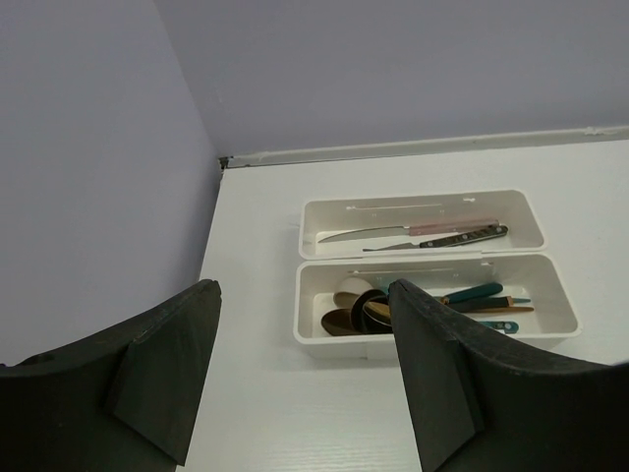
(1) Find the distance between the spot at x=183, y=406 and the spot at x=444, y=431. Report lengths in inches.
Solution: 2.8 in
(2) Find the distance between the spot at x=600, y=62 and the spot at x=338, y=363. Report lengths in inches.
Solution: 22.2 in
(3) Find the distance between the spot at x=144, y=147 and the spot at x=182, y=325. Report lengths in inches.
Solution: 15.9 in
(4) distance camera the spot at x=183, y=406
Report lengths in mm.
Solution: 111 mm
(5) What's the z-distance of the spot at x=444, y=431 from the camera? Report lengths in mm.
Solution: 88 mm
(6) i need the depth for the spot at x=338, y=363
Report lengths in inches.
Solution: 16.4 in
